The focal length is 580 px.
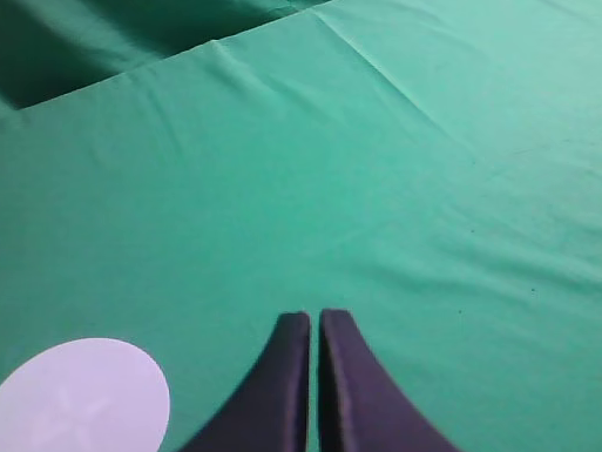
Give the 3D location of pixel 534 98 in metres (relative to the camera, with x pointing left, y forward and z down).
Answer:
(-0.218, 0.536, -0.120)

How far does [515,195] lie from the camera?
458 millimetres

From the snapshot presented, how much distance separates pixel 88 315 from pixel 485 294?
11.40 inches

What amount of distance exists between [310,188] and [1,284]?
0.262 metres

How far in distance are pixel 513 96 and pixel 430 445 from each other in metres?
0.525

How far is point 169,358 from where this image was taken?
1.324 feet

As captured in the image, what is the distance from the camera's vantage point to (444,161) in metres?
0.496

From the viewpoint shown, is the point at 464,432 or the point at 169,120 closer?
the point at 464,432

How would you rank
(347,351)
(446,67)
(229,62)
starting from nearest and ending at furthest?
(347,351)
(446,67)
(229,62)

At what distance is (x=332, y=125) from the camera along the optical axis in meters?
0.551

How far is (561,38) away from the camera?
595 mm

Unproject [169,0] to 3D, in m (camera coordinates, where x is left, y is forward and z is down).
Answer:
(0.155, 0.677, -0.266)

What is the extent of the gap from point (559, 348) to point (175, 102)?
43.8 centimetres

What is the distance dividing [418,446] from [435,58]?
0.582 m

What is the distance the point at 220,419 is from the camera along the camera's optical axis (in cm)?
7.9

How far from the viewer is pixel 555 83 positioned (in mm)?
544

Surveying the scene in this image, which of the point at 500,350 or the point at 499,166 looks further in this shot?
the point at 499,166

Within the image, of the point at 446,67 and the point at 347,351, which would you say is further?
the point at 446,67

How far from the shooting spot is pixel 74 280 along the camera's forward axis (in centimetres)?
46.6

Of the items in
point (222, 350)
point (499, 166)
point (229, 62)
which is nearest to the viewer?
point (222, 350)

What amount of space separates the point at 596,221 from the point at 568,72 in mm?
195

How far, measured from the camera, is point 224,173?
52.7 centimetres

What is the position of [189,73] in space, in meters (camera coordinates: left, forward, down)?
(0.126, 0.649, -0.173)
